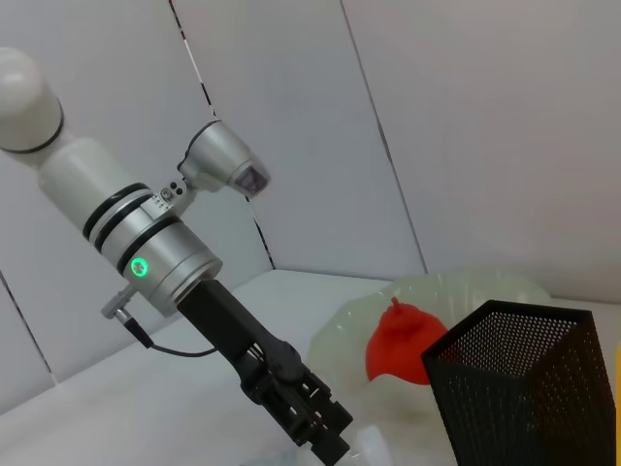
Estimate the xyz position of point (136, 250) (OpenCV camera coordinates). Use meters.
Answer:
(-0.126, 0.012, 0.411)

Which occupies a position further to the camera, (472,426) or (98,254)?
(98,254)

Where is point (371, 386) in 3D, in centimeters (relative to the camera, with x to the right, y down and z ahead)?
(4.1, 11.6, 45.0)

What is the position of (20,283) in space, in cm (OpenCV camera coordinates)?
(-44.0, 7.4, 88.2)

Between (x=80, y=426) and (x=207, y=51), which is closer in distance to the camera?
(x=80, y=426)

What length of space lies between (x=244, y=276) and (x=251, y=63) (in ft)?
1.275

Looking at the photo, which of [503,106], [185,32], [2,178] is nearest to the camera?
[503,106]

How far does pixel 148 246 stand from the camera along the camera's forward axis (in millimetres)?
410

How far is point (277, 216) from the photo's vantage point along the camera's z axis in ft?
3.302

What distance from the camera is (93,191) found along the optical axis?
0.414m

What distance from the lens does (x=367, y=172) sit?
768 mm

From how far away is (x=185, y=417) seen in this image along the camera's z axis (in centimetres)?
63.8

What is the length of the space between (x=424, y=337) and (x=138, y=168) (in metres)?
0.629

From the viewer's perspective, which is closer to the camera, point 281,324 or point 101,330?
point 281,324

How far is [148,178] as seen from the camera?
97.6 centimetres

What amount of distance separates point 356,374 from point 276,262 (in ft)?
1.796

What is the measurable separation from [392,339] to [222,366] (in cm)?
29.7

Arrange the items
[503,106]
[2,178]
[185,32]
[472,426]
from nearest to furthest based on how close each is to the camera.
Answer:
[472,426] → [503,106] → [2,178] → [185,32]

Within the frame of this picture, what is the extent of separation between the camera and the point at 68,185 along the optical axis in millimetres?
416

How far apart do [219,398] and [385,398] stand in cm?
25.4

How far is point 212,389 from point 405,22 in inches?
17.98

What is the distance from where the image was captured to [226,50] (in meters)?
0.912

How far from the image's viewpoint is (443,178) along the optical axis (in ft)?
2.178
